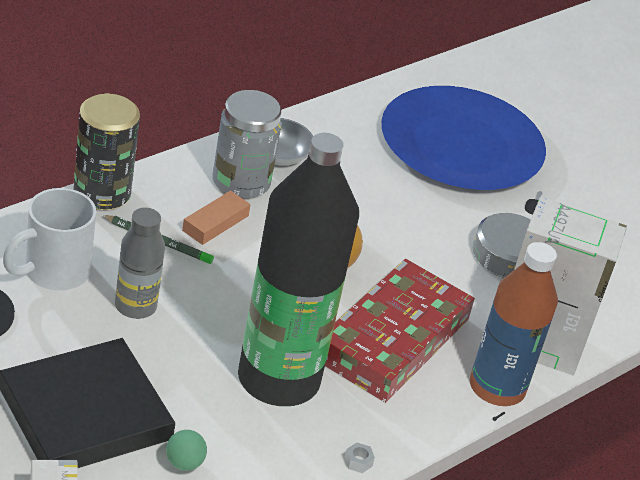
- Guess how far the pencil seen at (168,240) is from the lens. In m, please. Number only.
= 1.86
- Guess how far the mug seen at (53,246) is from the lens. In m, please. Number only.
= 1.74
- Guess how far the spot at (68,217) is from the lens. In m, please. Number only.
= 1.81
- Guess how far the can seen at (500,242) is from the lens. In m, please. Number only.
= 1.91
